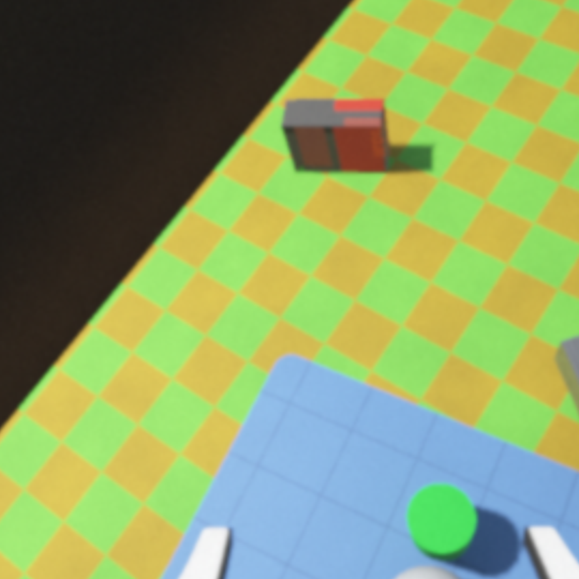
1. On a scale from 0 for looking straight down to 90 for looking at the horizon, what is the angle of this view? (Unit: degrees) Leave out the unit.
29
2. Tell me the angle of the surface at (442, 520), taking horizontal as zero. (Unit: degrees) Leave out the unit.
0
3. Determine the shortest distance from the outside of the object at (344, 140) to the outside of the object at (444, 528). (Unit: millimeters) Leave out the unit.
251
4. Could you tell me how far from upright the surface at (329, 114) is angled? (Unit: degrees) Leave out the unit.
87
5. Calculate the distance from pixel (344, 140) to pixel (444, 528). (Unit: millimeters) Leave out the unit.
284
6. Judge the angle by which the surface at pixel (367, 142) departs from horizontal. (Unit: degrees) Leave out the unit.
90
